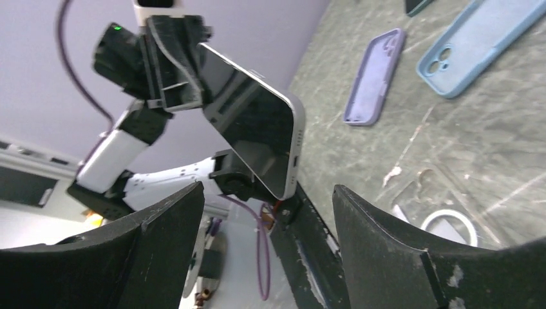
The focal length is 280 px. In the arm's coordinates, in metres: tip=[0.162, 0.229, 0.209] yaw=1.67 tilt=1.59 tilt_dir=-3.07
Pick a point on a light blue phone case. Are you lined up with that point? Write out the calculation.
Light blue phone case: at (492, 22)
Spot straight below the gripper: (491, 260)
Offset right in the image ≈ 0.112 m
Offset up in the image ≈ 0.207 m
Image right, in the arm's axes = (cos(yaw), sin(yaw)) = (cos(1.67), sin(1.67)) = (-0.099, 0.995)
Image up, in the arm's axes = (-sin(yaw), cos(yaw)) = (-0.995, -0.099)
Move = offset right × image right + offset up × image up = 0.112 × (-0.099, 0.995) + 0.207 × (-0.995, -0.099) = (-0.217, 0.091) m
Goal = tip + move = (0.162, 0.229) + (-0.217, 0.091) = (-0.055, 0.320) m
Length of the move = √((-0.217)² + 0.091²) = 0.235 m
Lined up (within 0.02 m)? 0.235 ≥ 0.02, so no
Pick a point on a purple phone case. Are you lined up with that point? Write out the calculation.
Purple phone case: at (372, 82)
Spot straight below the gripper: (491, 260)
Offset right in the image ≈ -0.036 m
Offset up in the image ≈ 0.291 m
Image right, in the arm's axes = (cos(yaw), sin(yaw)) = (cos(1.67), sin(1.67)) = (-0.099, 0.995)
Image up, in the arm's axes = (-sin(yaw), cos(yaw)) = (-0.995, -0.099)
Move = offset right × image right + offset up × image up = -0.036 × (-0.099, 0.995) + 0.291 × (-0.995, -0.099) = (-0.286, -0.065) m
Goal = tip + move = (0.162, 0.229) + (-0.286, -0.065) = (-0.124, 0.164) m
Length of the move = √((-0.286)² + (-0.065)²) = 0.293 m
Lined up (within 0.02 m)? 0.293 ≥ 0.02, so no
